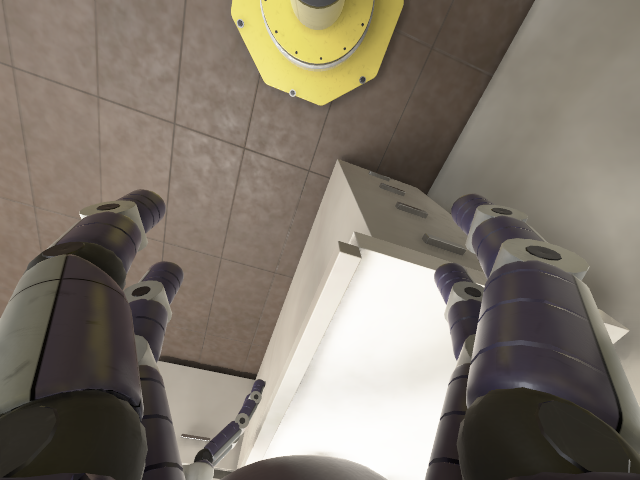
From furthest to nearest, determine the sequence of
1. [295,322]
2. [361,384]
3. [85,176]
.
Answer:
[85,176], [295,322], [361,384]

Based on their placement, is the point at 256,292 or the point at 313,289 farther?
the point at 256,292

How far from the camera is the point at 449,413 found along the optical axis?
0.365 ft

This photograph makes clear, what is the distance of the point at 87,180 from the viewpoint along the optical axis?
3.930ft

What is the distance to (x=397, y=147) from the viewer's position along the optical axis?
3.794ft

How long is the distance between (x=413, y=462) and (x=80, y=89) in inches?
66.55

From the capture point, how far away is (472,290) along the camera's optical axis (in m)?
0.179

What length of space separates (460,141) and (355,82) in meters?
0.520

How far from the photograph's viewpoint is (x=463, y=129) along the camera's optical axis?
3.687 feet

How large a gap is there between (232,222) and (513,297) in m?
1.330

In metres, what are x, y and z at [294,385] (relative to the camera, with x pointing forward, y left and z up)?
(0.428, 0.042, -0.242)

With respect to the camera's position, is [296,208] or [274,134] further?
[296,208]

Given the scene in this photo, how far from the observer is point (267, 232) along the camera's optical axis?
1337 mm

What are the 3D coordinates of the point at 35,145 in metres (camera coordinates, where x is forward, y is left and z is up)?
(1.125, 1.240, 0.412)

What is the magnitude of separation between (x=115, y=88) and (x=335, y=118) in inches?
35.11

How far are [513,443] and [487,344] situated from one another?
28 mm

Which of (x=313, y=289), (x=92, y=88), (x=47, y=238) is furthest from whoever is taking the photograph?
(x=47, y=238)

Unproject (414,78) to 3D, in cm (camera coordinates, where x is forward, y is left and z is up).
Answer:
(103.7, -38.0, 64.9)

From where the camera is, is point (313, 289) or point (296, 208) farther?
point (296, 208)

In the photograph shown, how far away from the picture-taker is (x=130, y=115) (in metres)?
1.078

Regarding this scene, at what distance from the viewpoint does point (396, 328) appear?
0.415 m

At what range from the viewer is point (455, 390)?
0.391 ft

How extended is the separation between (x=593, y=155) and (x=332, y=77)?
0.825 meters
